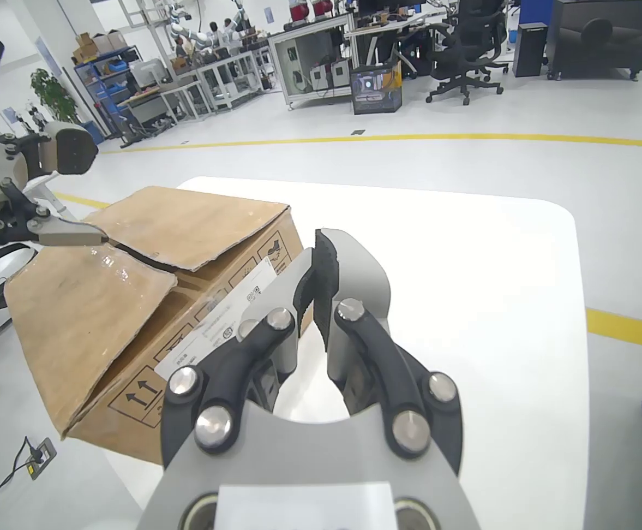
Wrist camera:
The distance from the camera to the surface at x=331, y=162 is 2.074 m.
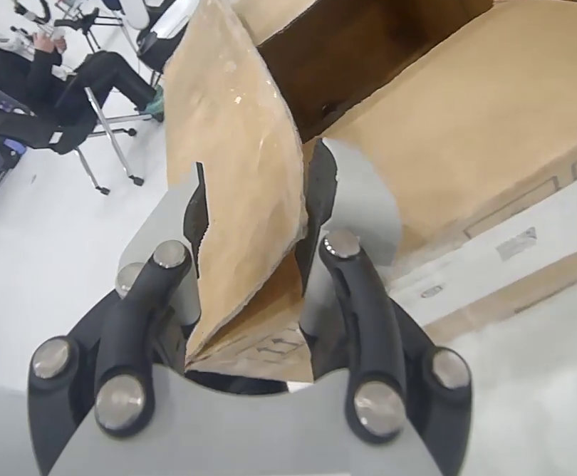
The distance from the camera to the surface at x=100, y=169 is 2.429 m.
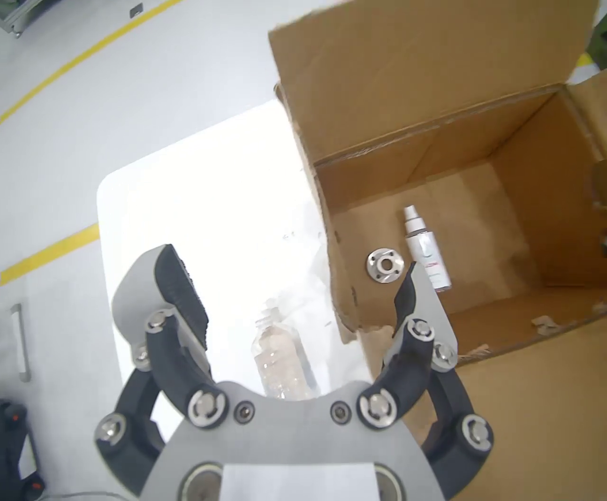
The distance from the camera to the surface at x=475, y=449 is 0.062 m.
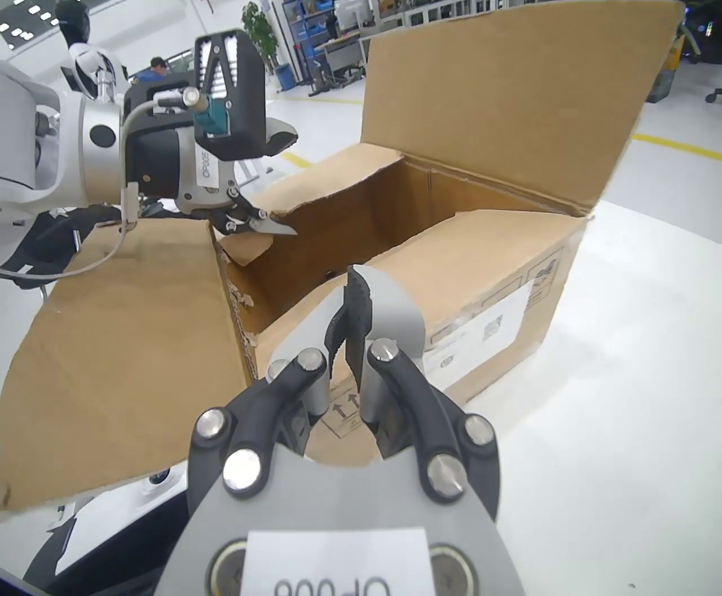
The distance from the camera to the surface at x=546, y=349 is 0.271 m.
